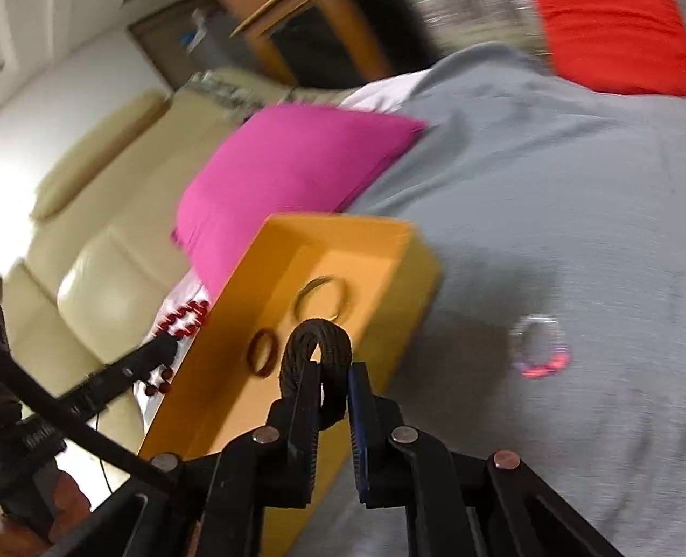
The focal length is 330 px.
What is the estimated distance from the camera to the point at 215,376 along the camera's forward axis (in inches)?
13.56

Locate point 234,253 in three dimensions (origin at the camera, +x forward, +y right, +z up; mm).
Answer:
(388, -131, 30)

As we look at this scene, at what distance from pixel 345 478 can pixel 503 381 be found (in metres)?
0.131

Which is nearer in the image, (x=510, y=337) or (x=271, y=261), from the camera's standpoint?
(x=510, y=337)

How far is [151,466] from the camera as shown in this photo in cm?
6.0

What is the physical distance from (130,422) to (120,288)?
279 mm

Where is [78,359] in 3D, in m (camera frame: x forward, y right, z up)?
(0.628, -0.669, -0.205)

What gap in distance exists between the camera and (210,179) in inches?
19.29

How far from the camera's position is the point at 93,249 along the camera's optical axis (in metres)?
0.582

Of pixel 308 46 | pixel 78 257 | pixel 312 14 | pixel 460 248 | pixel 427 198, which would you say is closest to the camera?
pixel 460 248

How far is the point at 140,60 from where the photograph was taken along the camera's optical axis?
306.2 cm

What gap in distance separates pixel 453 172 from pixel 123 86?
4.574 m

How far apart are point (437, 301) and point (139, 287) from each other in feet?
1.921

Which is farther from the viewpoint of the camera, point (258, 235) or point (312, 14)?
point (312, 14)

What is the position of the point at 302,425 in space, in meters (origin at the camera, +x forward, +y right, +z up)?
(0.085, -0.011, -0.041)

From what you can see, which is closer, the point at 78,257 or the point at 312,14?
the point at 78,257

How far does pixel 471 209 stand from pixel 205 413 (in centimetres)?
37.3

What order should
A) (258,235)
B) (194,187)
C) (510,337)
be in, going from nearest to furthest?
(510,337) < (258,235) < (194,187)

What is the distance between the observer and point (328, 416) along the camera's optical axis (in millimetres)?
113

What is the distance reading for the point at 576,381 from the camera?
0.174m

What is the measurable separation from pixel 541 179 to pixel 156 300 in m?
0.683

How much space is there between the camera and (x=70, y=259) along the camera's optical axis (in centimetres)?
60.2

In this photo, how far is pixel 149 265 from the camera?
60.3cm
